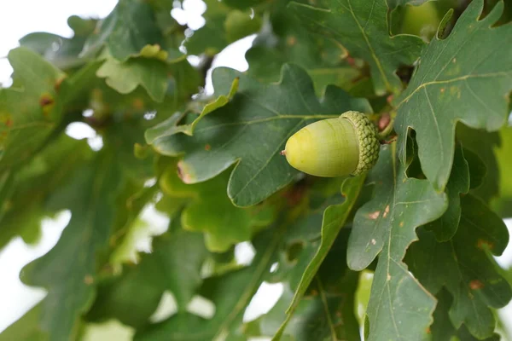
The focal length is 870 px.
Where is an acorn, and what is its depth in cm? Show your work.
Location: (334, 147)
Edges: (282, 154), (378, 139)
Size in pixels = sqrt((378 - 282)**2 + (154 - 139)**2) = 97 px
Physical size ~ 2.7 cm
Depth = focal length * physical size / size in pixels = 870 * 2.7 / 97 = 24.2 cm
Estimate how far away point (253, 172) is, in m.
0.257
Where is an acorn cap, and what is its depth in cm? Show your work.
Location: (364, 141)
Edges: (358, 112), (370, 169)
Size in pixels = sqrt((370 - 358)**2 + (169 - 112)**2) = 58 px
Physical size ~ 1.6 cm
Depth = focal length * physical size / size in pixels = 870 * 1.6 / 58 = 24.0 cm
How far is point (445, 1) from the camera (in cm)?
29.6
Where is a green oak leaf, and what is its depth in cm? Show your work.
Location: (253, 131)
Edges: (180, 170), (339, 89)
Size in pixels = sqrt((339 - 180)**2 + (170 - 89)**2) = 178 px
Physical size ~ 5.4 cm
Depth = focal length * physical size / size in pixels = 870 * 5.4 / 178 = 26.4 cm
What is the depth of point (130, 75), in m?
0.293
